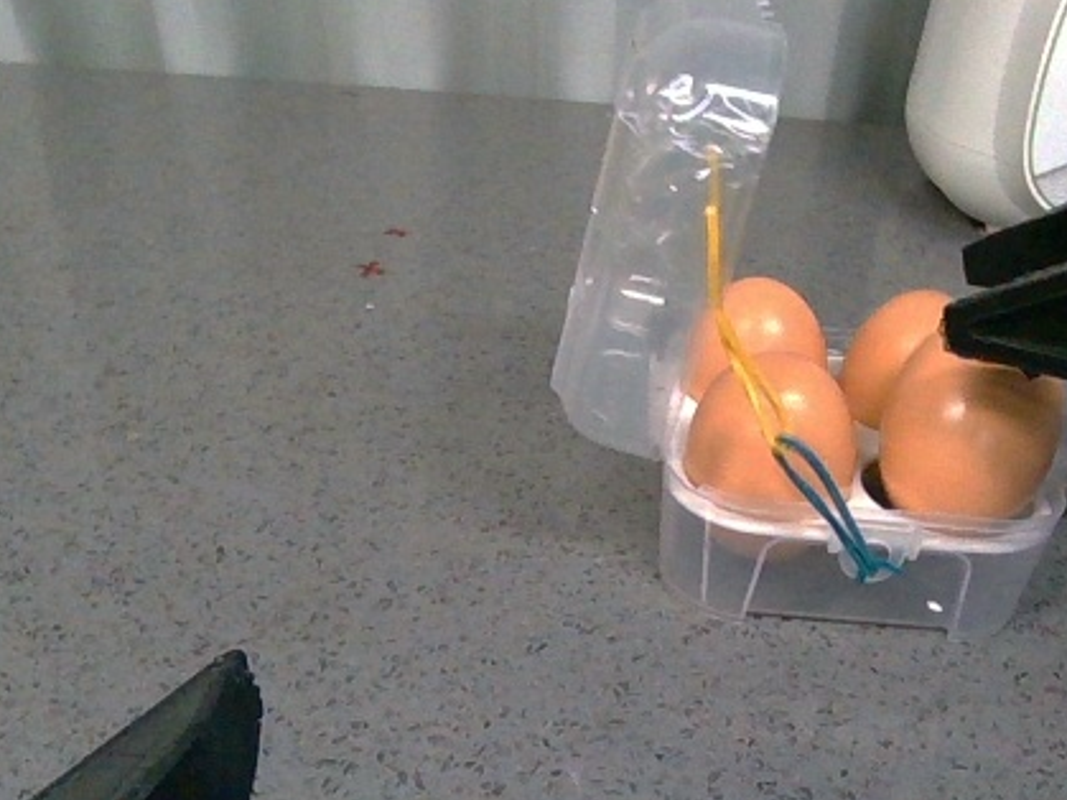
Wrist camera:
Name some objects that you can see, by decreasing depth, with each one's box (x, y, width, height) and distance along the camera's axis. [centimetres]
brown egg: [840, 288, 110, 140], 28.2 cm
brown egg: [682, 278, 146, 122], 27.3 cm
brown egg: [682, 352, 176, 165], 24.1 cm
brown egg: [879, 336, 185, 184], 23.6 cm

